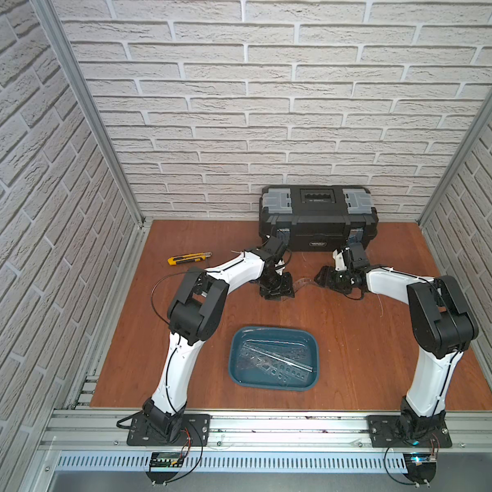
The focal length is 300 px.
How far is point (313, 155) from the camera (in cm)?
104.3
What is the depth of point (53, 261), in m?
0.762
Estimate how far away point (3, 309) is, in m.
0.619
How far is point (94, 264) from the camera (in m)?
0.958
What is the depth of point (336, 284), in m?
0.909
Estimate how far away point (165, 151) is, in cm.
102.7
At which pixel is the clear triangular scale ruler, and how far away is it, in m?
(280, 368), 0.854 m
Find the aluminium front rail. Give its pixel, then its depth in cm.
(231, 432), 76.9 cm
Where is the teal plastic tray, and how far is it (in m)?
(260, 357), 0.873 m
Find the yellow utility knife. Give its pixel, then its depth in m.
(183, 257), 1.098 m
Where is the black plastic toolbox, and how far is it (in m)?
(337, 218), 1.007 m
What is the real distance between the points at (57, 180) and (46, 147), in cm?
8.2
